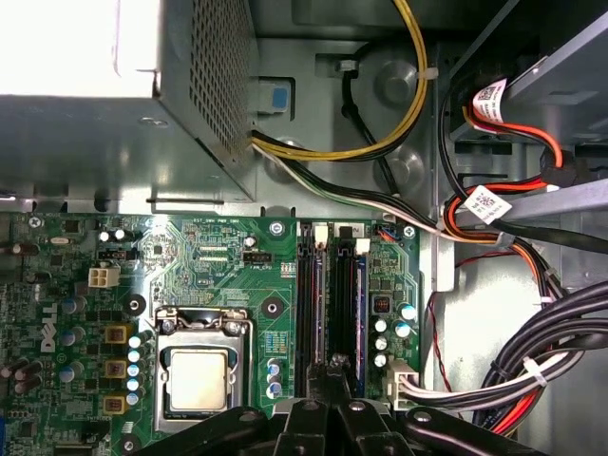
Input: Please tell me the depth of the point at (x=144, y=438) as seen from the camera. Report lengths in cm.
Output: 19.9 cm.
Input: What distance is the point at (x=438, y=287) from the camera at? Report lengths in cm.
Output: 21.1 cm.
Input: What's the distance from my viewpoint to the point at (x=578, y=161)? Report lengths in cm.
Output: 13.5 cm.
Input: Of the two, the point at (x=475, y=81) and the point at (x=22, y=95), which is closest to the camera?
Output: The point at (x=22, y=95).
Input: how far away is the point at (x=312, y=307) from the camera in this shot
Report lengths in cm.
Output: 18.9 cm.
